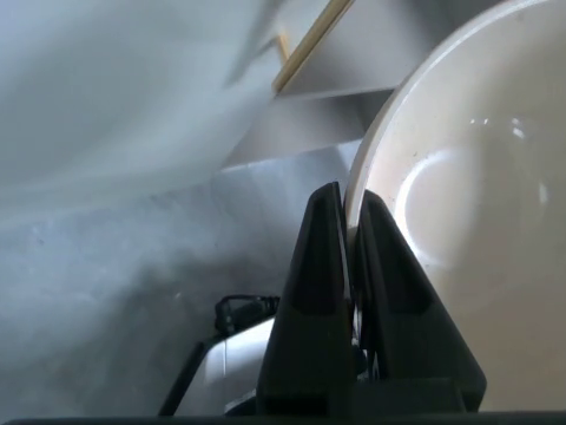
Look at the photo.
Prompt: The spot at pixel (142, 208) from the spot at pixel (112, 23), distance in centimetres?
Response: That's roughly 60.1 centimetres.

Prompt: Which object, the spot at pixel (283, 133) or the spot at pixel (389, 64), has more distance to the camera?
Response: Farther: the spot at pixel (283, 133)

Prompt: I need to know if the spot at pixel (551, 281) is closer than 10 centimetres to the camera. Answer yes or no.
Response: no

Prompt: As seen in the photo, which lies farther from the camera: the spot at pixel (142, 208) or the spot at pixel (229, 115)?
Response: The spot at pixel (142, 208), it's more distant.

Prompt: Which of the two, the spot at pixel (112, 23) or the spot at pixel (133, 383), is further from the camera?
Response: The spot at pixel (133, 383) is more distant.

